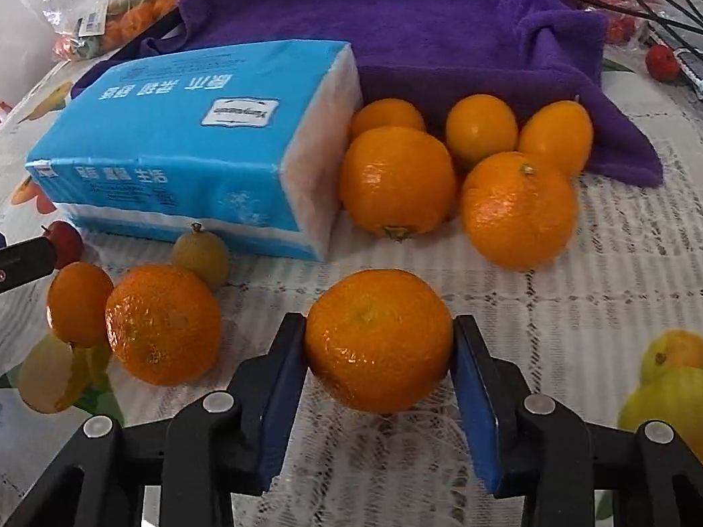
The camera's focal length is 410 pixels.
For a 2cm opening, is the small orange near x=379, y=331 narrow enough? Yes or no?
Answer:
No.
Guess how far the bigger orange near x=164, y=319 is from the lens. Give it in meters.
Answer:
The bigger orange near x=164, y=319 sits about 0.112m away.
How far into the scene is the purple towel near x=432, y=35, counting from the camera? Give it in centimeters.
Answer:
The depth is 28.0cm.
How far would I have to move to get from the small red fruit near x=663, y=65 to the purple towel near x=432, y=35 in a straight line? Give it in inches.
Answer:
Best guess: 6.8in.
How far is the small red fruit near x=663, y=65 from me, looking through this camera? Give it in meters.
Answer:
0.226m, roughly.
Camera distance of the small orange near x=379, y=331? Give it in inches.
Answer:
I'd estimate 3.8in.
